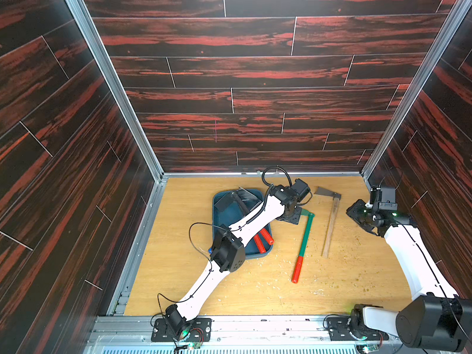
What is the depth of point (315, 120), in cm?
98.5
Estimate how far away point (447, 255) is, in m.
0.740
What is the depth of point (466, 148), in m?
0.674
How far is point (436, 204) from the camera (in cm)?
77.8
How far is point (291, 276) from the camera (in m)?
0.872
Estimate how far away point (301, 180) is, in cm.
75.7
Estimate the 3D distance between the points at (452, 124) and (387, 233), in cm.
49.0
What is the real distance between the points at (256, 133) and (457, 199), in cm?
79.3
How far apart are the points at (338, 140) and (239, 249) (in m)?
0.815
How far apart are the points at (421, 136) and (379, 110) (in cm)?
20.9
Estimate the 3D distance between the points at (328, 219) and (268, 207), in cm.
50.4
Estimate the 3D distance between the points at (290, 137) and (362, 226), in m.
0.540
